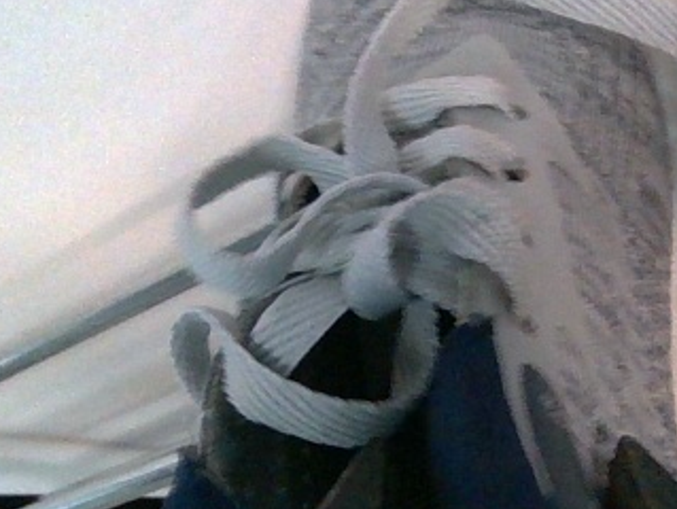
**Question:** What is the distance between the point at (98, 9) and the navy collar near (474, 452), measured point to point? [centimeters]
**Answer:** 20.4 centimetres

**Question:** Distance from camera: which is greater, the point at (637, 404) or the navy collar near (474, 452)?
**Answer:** the point at (637, 404)

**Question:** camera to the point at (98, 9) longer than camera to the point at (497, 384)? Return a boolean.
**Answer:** true

